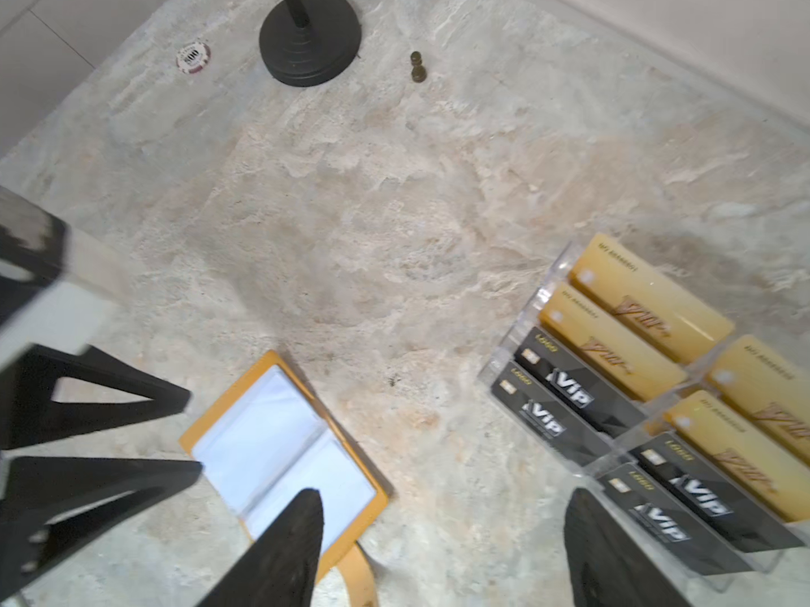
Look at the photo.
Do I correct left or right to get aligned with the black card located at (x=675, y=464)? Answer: right
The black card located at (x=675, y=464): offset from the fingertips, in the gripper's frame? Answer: 147 mm right, then 110 mm down, then 105 mm forward
